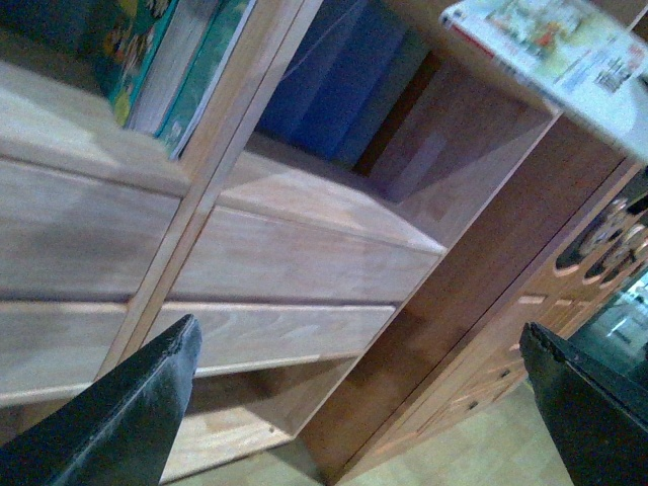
How far does the teal book near (x=185, y=111) sit from the gripper fingertips? Use meters. Tell me briefly.
Answer:
The gap from the gripper tips to the teal book near (x=185, y=111) is around 0.387 m.
